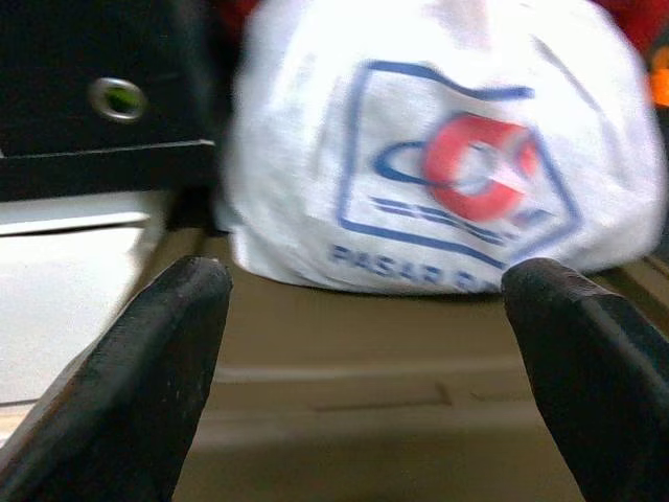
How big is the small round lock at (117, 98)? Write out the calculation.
Actual span ≈ 2.6 cm
Edge pixels: (112, 120), (122, 80)
Apparent span = √((122 − 112)² + (120 − 80)²) = 41 px
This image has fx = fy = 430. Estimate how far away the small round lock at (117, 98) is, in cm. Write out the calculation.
Distance = focal length × actual span ÷ apparent span = 430 × 2.6 ÷ 41 = 27.3 cm
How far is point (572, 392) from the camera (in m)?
0.07
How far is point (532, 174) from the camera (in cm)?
23.8
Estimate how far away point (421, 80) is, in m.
0.23
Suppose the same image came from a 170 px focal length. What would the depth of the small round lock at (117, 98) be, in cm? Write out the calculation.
Distance = focal length × actual span ÷ apparent span = 170 × 2.6 ÷ 41 = 10.8 cm
